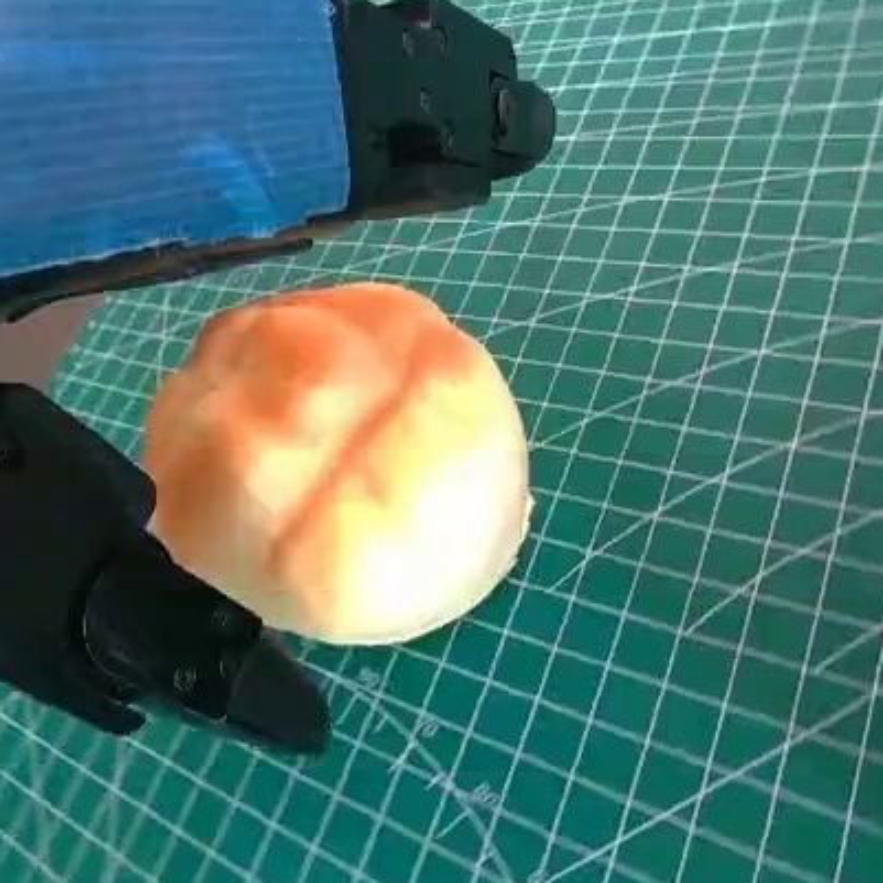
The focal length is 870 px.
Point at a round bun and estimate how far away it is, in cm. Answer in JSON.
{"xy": [344, 456], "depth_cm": 14.7}
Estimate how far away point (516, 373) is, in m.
0.193
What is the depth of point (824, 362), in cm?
16.3
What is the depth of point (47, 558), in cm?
8.8
